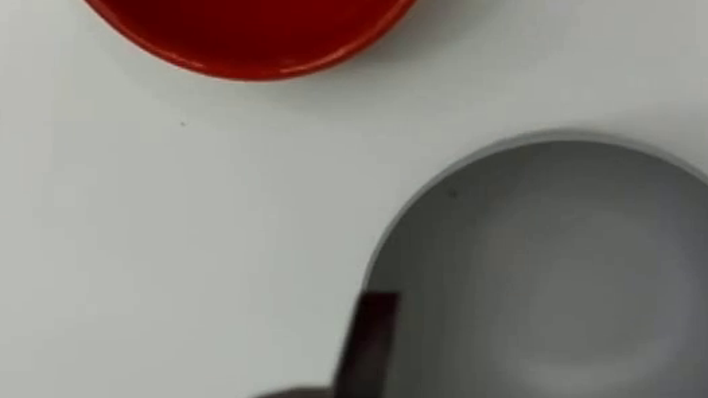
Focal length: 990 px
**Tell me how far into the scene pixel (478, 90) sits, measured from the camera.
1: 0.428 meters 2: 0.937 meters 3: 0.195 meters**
1: 0.428 meters

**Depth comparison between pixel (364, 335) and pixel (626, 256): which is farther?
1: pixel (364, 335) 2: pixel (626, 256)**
2: pixel (626, 256)

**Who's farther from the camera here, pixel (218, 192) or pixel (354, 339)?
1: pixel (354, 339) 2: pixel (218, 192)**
2: pixel (218, 192)

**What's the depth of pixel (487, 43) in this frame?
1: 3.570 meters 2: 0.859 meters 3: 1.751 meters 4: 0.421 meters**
4: 0.421 meters

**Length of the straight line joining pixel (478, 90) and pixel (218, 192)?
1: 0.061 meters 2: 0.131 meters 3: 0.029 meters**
2: 0.131 meters

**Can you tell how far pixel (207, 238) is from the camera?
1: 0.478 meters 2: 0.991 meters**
1: 0.478 meters

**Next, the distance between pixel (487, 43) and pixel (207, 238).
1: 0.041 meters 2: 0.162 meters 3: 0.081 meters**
2: 0.162 meters

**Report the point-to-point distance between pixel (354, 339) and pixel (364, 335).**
0.002 meters

